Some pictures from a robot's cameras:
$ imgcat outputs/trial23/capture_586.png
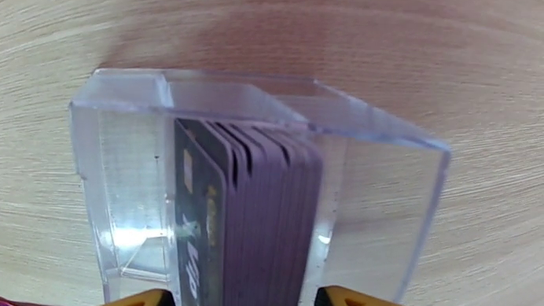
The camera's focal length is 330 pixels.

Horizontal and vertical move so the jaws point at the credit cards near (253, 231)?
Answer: 0.0 inches to the right, 1.3 inches up.
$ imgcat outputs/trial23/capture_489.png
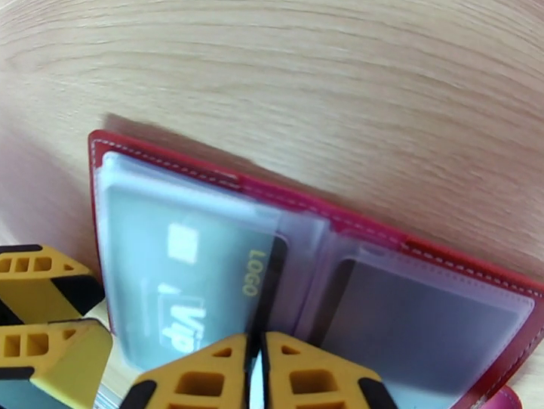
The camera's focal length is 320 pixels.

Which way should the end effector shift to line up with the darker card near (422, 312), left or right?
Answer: Right.
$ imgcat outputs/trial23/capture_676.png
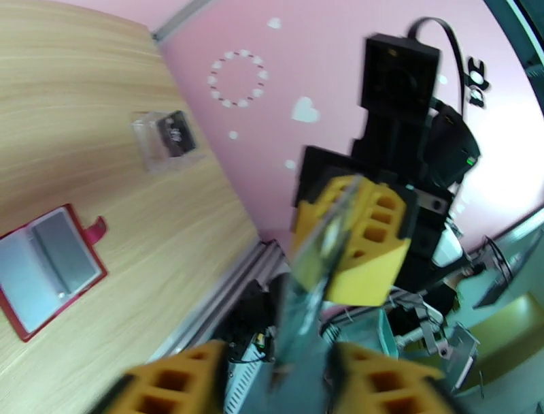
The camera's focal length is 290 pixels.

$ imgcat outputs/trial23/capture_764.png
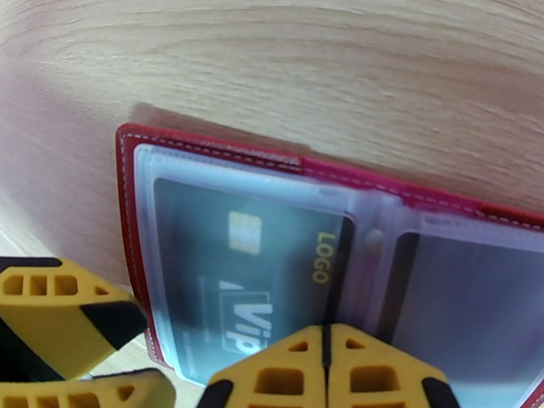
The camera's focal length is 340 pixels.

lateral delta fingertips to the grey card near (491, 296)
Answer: 1.5 inches to the right.
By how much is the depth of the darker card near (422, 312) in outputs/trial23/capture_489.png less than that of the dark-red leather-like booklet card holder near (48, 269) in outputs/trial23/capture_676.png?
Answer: 6.0 inches.
